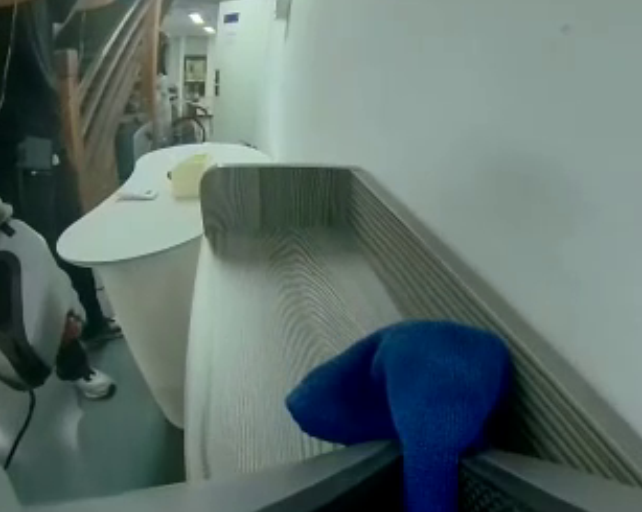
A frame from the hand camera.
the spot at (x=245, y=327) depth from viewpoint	177 mm
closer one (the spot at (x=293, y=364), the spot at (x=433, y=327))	the spot at (x=433, y=327)
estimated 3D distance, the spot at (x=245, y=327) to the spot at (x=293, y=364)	39 mm
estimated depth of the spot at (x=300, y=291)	201 mm
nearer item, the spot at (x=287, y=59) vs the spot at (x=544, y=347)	the spot at (x=544, y=347)
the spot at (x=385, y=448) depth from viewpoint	87 mm
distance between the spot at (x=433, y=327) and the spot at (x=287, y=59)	1032 mm
